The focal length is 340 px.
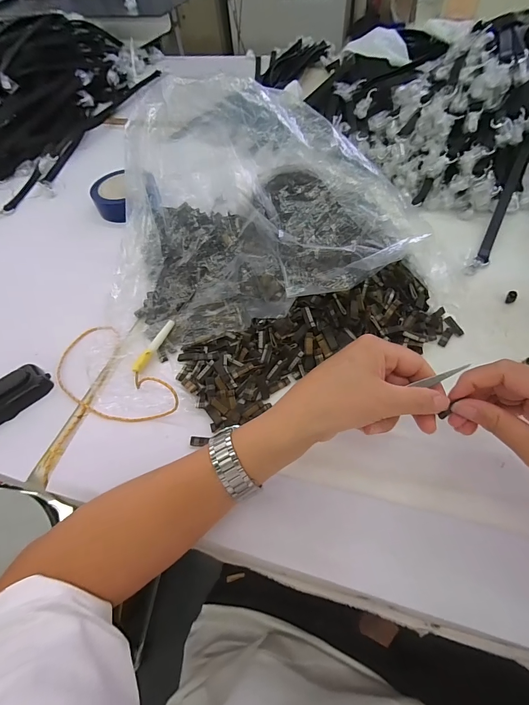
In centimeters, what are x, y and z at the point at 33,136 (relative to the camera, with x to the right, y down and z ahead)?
(-53.2, -49.5, 77.2)

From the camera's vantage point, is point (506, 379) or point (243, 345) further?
point (243, 345)

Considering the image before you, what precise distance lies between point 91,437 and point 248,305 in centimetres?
24.7

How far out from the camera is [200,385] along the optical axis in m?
0.40

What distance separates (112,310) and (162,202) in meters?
0.27

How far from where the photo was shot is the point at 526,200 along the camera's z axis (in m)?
0.55

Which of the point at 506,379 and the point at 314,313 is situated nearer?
the point at 506,379

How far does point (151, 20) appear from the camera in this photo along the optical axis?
1.04 meters

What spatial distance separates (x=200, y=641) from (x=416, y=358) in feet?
1.47

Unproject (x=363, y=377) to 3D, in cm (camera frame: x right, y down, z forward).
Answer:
(7.9, 2.0, 26.9)

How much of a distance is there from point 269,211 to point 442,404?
0.31m

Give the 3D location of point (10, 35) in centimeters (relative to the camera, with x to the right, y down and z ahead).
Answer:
(-62.4, -77.8, 82.5)

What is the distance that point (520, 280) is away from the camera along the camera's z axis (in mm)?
464

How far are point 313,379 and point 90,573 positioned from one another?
0.23 m

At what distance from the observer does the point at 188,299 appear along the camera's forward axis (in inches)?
18.26

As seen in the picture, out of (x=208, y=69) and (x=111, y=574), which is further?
(x=208, y=69)

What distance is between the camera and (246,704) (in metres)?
0.26

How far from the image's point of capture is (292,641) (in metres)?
0.38

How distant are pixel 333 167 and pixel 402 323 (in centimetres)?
22.9

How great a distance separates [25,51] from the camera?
0.81 meters

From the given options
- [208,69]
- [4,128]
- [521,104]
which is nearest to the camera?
[521,104]

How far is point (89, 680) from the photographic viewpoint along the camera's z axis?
0.20m

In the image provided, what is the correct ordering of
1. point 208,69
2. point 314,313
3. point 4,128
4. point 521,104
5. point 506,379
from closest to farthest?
1. point 506,379
2. point 314,313
3. point 521,104
4. point 4,128
5. point 208,69
